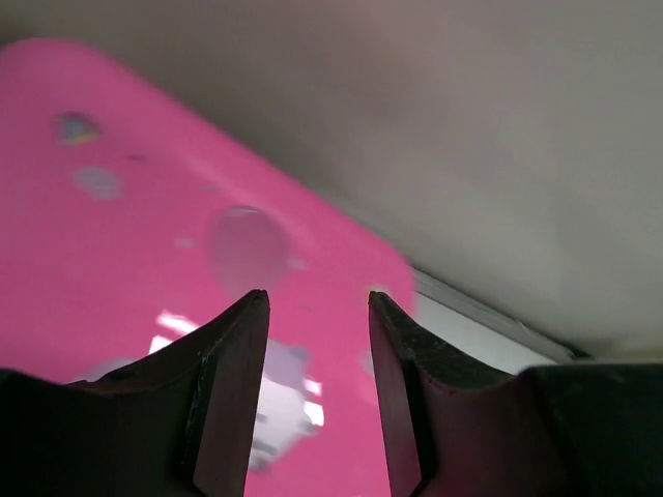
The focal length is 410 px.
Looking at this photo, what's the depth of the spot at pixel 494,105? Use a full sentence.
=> The spot at pixel 494,105 is at a depth of 14.7 in.
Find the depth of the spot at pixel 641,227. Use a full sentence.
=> The spot at pixel 641,227 appears at a camera distance of 18.8 in.
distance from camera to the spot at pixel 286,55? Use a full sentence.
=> From the look of it, the spot at pixel 286,55 is 14.9 in from the camera.
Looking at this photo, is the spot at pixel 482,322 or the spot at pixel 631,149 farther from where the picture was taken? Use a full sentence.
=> Between the spot at pixel 482,322 and the spot at pixel 631,149, the more distant from the lens is the spot at pixel 482,322.
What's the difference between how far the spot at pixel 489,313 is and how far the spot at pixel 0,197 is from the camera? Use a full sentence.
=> Along the depth axis, the spot at pixel 489,313 lies beyond the spot at pixel 0,197 by 20.9 in.
